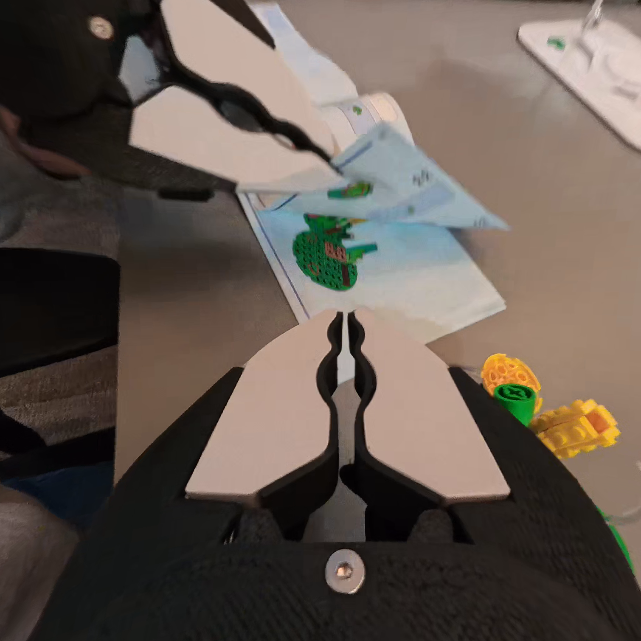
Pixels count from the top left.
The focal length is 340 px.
Operator: Pixel (76,387) — depth (inches)? Round it.
Robot: 35 inches
Operator: Can you tell me whether pixel (521,99) or pixel (249,245) is closer to the camera?
Robot: pixel (249,245)
Operator: how far away is pixel (403,313) from pixel (555,297)
In inches, please. Round it.
Robot: 4 inches
Operator: Given pixel (324,383) and pixel (403,313), return the one farther from the camera.
Robot: pixel (403,313)
